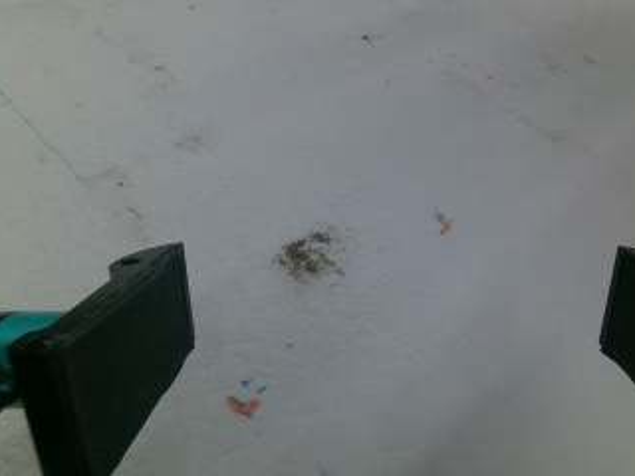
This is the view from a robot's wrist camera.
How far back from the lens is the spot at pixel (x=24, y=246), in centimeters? 15
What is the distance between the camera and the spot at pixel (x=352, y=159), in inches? 7
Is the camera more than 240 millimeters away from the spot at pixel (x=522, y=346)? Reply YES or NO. NO
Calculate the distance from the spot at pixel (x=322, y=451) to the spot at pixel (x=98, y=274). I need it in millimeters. 90
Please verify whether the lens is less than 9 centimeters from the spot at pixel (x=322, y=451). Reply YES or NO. NO
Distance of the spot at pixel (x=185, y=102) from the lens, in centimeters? 20
